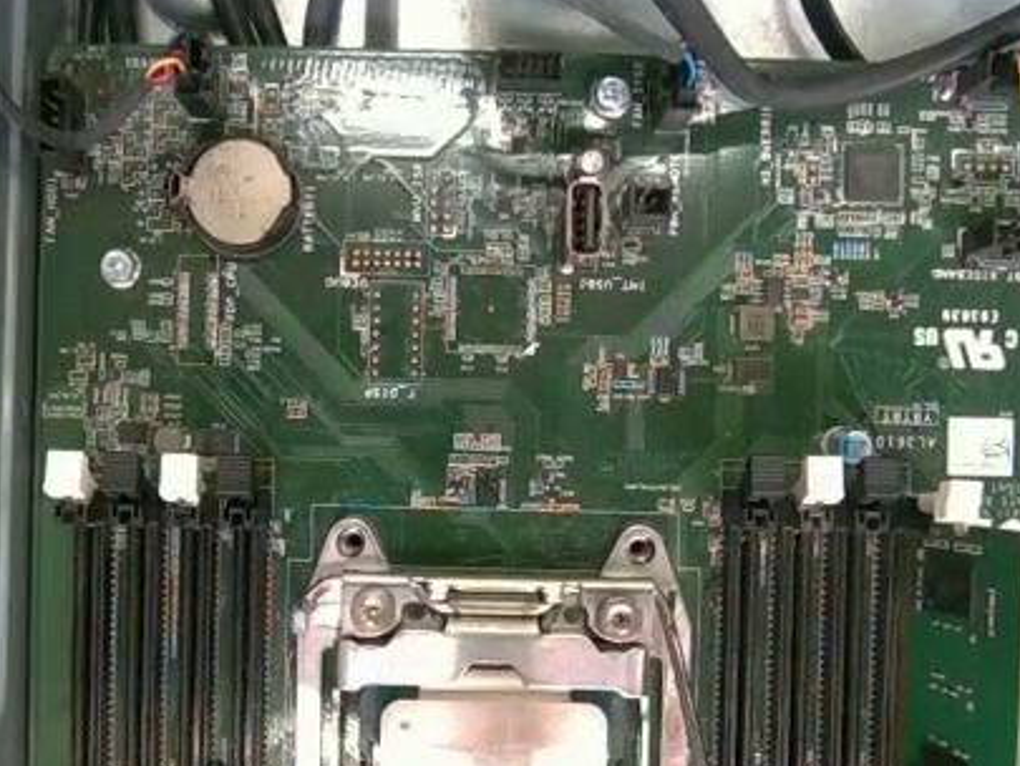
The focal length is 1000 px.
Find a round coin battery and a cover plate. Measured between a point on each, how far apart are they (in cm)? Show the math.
Round coin battery: at (238, 192), depth ~ 18.8 cm
Cover plate: at (487, 611), depth ~ 18.7 cm
Gap in the image plane ~ 9.1 cm
Depth gap = 18.8 - 18.7 = 0.1 cm
Total distance = sqrt(gap in the image plane**2 + depth gap**2) = sqrt(9.1**2 + 0.1**2) = 9.1 cm
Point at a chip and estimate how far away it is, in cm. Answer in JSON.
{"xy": [487, 734], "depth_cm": 18.5}
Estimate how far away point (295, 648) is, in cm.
19.2
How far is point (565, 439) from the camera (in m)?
0.194
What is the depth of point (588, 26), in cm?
20.6
